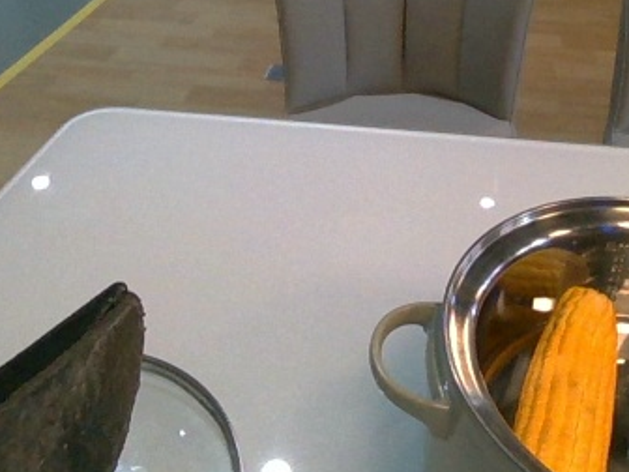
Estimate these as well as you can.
Prompt: In the wrist camera image, what side-to-side and up-down translation aligns the tool tip with the corn at pixel (568,398), in cm?
Response: Right by 9.1 cm, down by 23.3 cm.

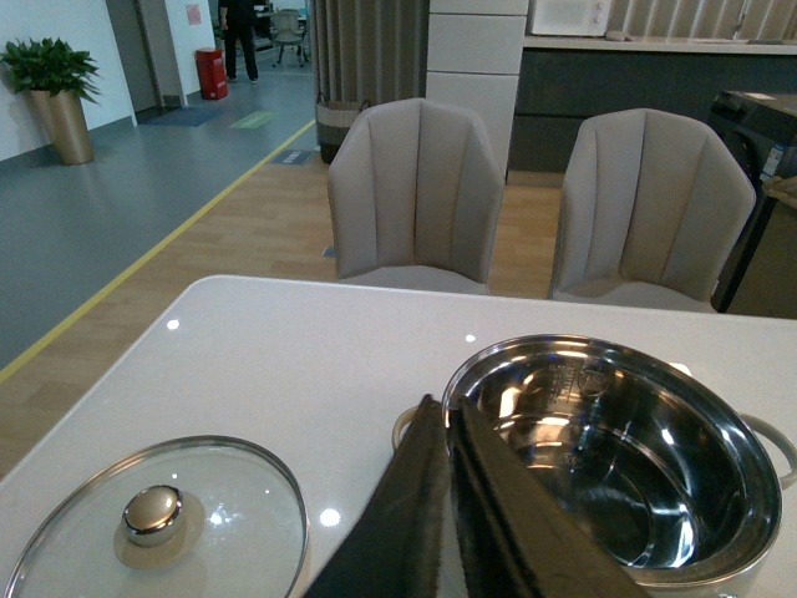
Prompt: In the wrist camera image, what side-to-side and up-down translation aligns the tool tip with the lid at pixel (197,516), in cm?
Response: Left by 18.1 cm, down by 30.1 cm.

